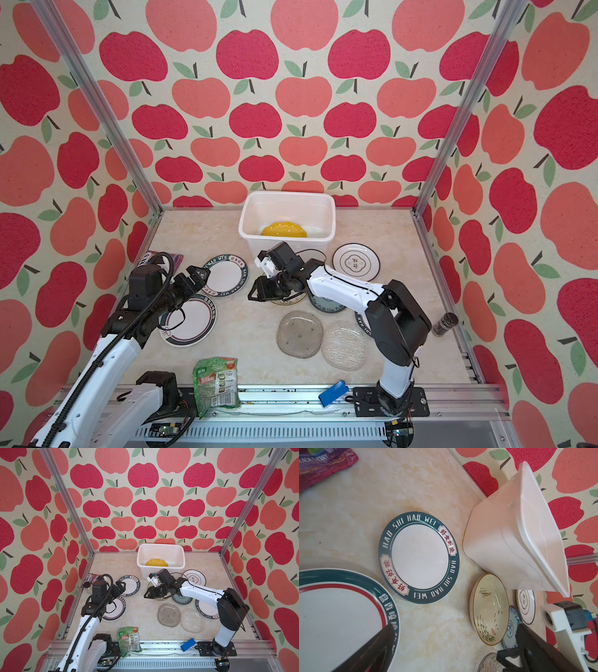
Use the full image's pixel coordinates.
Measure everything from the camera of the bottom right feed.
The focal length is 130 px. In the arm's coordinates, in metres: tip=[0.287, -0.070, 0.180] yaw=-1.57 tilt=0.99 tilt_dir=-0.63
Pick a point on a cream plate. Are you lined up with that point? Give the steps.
Cream plate: pixel (490, 609)
Where the gripper would land if lowered straight down: (395, 610)
Offset right in the image: about 0.277 m
Offset up in the image: about -0.016 m
Image right, in the arm's axes = (cos(yaw), sin(yaw)) = (cos(-1.57), sin(-1.57)) = (0.001, -1.000)
Image up, in the arm's axes = (-sin(yaw), cos(yaw)) = (1.000, 0.001)
Move = offset right * image right + offset up * image up = 0.277 * (0.001, -1.000) + (-0.016) * (1.000, 0.001) = (-0.016, -0.277) m
Goal = tip + move = (0.287, -0.070) + (-0.016, -0.277) = (0.271, -0.347) m
Length of the move = sqrt((-0.016)^2 + (-0.277)^2) = 0.277 m
Lined up (within 0.02 m)? 0.277 >= 0.02, so no
